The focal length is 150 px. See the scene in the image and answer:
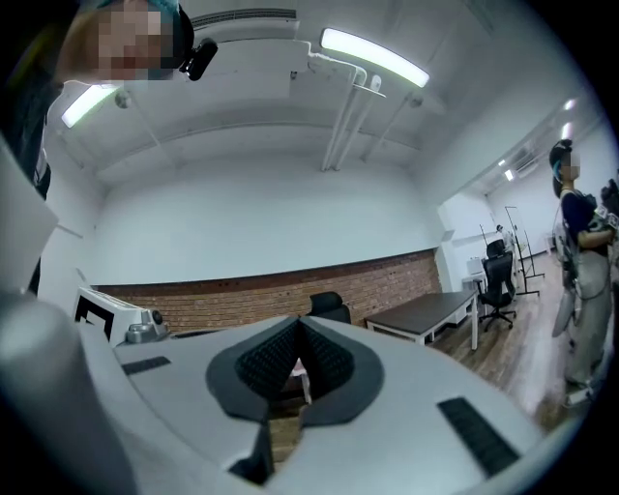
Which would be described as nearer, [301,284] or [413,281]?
[301,284]

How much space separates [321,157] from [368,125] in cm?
80.3

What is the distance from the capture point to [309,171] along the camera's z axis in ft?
5.916

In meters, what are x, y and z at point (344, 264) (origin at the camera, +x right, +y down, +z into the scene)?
(0.484, 0.186, 1.578)

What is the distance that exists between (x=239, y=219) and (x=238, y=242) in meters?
0.251

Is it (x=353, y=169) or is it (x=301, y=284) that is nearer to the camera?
(x=301, y=284)

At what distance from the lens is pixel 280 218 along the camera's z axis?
5.124 ft

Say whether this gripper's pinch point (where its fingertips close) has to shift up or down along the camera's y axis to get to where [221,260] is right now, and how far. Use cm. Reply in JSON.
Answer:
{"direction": "down", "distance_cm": 7.5}

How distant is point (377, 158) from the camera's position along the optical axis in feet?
6.683

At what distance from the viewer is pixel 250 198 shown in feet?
5.172

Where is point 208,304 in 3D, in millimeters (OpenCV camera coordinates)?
(-960, 586, 1321)

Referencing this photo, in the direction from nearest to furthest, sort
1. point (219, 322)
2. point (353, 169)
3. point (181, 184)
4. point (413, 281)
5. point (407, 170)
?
point (219, 322)
point (181, 184)
point (413, 281)
point (353, 169)
point (407, 170)

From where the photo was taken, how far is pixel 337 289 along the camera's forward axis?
1559 mm

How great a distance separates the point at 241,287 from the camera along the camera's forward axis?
1425mm

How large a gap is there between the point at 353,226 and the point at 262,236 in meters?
1.044

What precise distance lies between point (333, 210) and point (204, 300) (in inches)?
68.83

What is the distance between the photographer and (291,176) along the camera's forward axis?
173.6cm

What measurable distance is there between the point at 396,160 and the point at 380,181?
71.6cm

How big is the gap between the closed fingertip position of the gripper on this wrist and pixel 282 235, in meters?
1.432

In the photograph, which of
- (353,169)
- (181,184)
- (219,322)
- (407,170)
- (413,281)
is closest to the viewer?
(219,322)

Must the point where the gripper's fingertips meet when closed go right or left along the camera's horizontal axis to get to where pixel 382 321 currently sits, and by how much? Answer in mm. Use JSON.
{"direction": "right", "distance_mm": 799}

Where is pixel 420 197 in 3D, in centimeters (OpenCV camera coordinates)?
(206.5, -86.8, 205.4)

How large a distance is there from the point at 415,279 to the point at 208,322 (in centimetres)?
263.4

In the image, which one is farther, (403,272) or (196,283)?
(403,272)

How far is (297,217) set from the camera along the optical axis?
1596 mm

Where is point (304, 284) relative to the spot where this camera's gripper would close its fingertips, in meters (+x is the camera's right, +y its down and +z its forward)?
(0.040, 0.340, 1.420)

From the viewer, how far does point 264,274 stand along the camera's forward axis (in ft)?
4.545
